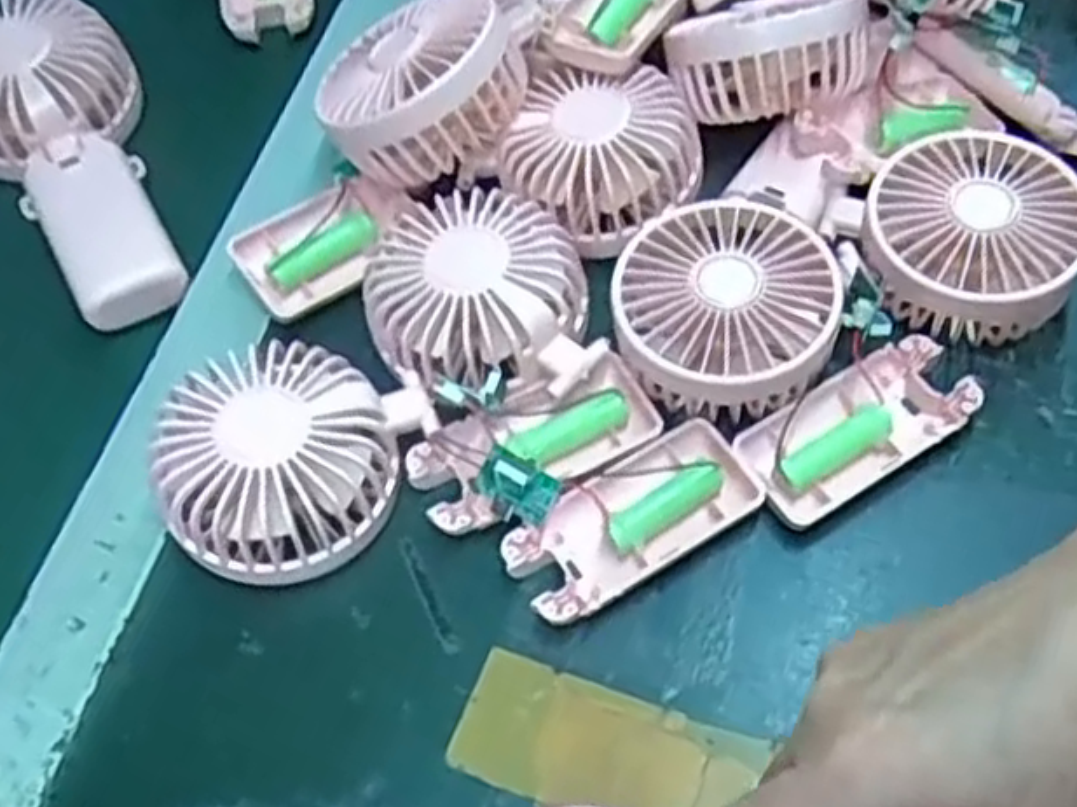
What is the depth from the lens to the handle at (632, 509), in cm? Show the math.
Opposite edges: (510, 576), (725, 440)
Real size across the view ≈ 9.3 cm
Size in the image = √((725 - 510)² + (576 - 440)²) = 254 px
Focal length ≈ 1140 px
Distance = focal length · real size / size in the image = 1140 · 9.3 / 254 = 41.7 cm
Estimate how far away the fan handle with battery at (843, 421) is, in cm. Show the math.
Opposite edges: (771, 510), (976, 379)
Real size across the view ≈ 9.3 cm
Size in the image = √((976 - 771)² + (510 - 379)²) = 243 px
Distance = focal length · real size / size in the image = 1140 · 9.3 / 243 = 43.6 cm
